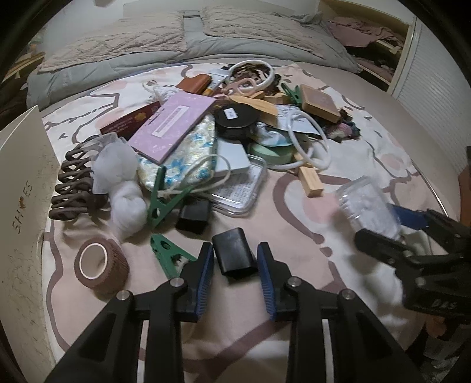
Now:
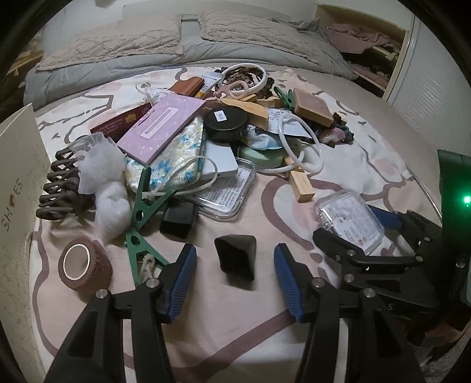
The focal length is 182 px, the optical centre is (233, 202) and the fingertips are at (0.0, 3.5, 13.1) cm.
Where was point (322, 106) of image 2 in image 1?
[328, 102]
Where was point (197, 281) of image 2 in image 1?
[215, 278]
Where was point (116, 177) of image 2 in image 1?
[130, 176]
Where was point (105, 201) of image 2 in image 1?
[121, 200]
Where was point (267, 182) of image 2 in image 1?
[277, 178]
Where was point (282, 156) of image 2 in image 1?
[292, 152]
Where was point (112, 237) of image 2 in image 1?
[128, 235]
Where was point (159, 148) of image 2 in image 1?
[171, 146]
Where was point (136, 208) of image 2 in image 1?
[152, 206]
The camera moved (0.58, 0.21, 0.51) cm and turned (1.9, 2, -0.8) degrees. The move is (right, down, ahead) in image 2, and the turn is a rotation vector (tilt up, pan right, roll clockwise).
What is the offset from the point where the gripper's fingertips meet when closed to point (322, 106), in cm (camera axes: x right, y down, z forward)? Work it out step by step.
In image 1: (328, 102)
Lens distortion: too large to triangulate
Estimated depth: about 24.1 cm
Right of the camera: about 14.5 cm
Down from the camera: about -15.8 cm
From the fingertips = (right, down, depth) - fingertips = (14.5, -15.8, 24.1) - (0.0, 3.5, 13.1) = (14.5, -19.3, 11.0) cm
Between the fingers? no
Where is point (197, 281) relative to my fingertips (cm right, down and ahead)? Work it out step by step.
In image 1: (215, 278)
Lens distortion: small
With the camera's turn undone = (215, 278) rotated by (-1.9, -2, 0.8) degrees = (207, 285)
Shift in x = 207 - 197 = 10 px
Pixels from centre = 207 - 233 = -26 px
Depth = (focal length * move right - pixels from centre * move ahead) / shift = (182 * 0.58 - (-26) * 0.51) / 10 = (105.56 - (-13.26)) / 10 = 118.82 / 10 = 11.9 cm
Right of the camera: about -2.5 cm
Down from the camera: about 5.6 cm
From the fingertips = (right, down, depth) - fingertips = (-2.5, 5.6, 11.9) - (0.0, 3.5, 13.1) = (-2.5, 2.1, -1.2) cm
Between the fingers? no
